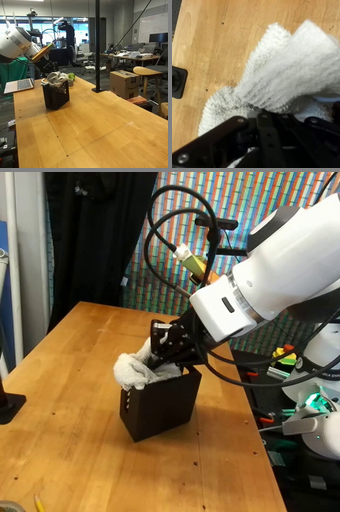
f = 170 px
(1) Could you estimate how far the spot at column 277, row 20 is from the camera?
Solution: 33.5 centimetres
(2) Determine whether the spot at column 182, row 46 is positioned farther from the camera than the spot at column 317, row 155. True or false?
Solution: true
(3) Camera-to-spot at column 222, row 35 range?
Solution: 38.1 centimetres
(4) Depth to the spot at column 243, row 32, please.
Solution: 36.1 centimetres
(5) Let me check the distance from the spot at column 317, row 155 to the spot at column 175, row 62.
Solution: 43.6 centimetres
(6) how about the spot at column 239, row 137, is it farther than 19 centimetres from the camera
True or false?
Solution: false
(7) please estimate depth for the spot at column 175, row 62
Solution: 43.3 centimetres
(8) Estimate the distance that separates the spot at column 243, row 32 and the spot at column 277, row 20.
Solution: 7.3 centimetres
